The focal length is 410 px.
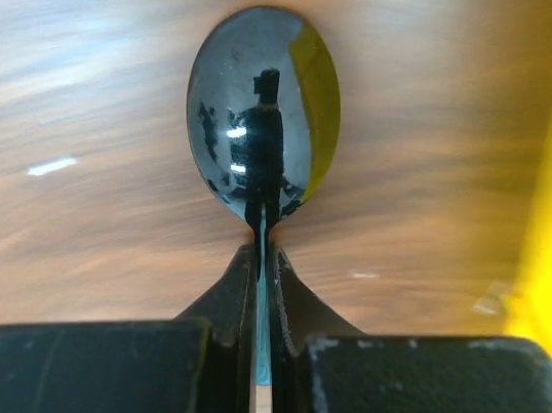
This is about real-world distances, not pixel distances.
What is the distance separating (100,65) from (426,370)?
0.349ft

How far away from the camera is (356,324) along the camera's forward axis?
197mm

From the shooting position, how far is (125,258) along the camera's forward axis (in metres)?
0.167

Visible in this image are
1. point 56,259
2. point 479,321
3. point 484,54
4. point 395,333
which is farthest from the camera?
point 479,321

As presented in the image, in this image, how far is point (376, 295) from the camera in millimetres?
178

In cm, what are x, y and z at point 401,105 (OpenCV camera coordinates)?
(3.4, -2.8, 11.0)

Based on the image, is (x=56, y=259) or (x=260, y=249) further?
(x=56, y=259)

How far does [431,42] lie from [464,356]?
0.086m

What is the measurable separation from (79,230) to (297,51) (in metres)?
0.112

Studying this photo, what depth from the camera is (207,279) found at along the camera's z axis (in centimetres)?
17.5

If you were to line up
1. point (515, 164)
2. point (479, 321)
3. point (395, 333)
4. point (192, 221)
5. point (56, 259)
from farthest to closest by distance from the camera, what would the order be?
point (479, 321) → point (56, 259) → point (192, 221) → point (515, 164) → point (395, 333)

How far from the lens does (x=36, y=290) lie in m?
0.188

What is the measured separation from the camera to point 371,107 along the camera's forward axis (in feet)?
0.365

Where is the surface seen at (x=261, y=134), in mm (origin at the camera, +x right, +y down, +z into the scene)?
(-4, -18, 103)

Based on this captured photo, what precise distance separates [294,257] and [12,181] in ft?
0.348

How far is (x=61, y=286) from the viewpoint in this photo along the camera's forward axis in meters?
0.185

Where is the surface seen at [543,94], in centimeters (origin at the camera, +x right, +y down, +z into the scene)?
(7.0, -2.9, 10.6)

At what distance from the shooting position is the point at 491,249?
152 millimetres

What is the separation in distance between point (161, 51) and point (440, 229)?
4.29 inches

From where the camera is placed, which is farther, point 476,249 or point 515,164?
point 476,249

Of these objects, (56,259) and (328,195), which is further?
(56,259)

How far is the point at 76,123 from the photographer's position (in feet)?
0.390

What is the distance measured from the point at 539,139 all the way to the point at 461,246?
0.050 metres
